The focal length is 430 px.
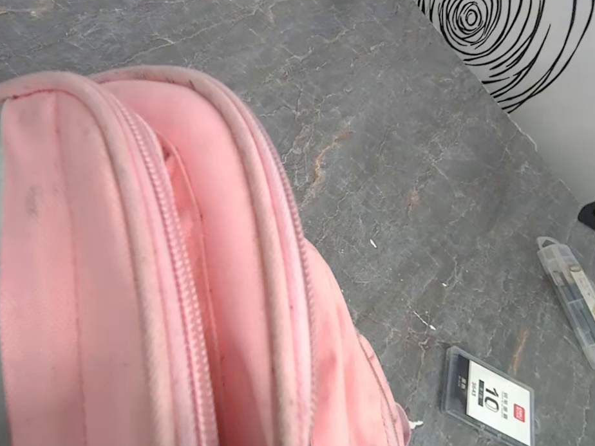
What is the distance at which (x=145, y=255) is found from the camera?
0.10 m

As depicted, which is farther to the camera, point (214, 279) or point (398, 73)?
point (398, 73)

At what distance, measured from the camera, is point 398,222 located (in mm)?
441

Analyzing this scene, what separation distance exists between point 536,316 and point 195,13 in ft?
1.54

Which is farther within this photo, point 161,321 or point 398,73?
point 398,73

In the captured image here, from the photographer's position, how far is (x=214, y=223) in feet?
0.34

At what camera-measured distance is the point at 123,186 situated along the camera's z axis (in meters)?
0.10

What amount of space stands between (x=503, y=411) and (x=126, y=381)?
14.49 inches

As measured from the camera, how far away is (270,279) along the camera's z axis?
9.4 centimetres

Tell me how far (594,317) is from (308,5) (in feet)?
1.55

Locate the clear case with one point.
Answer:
(579, 297)

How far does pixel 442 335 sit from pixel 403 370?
5.7cm

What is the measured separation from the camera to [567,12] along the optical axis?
0.58 metres

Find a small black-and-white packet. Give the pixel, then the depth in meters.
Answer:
(489,404), 0.371 meters

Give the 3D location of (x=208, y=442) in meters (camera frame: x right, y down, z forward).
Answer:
(-0.019, 0.044, 0.092)

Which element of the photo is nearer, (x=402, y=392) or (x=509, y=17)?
(x=402, y=392)

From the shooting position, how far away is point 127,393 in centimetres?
9.7

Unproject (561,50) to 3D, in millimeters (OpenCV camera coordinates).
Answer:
(359, -219, 598)

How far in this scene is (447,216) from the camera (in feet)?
1.55
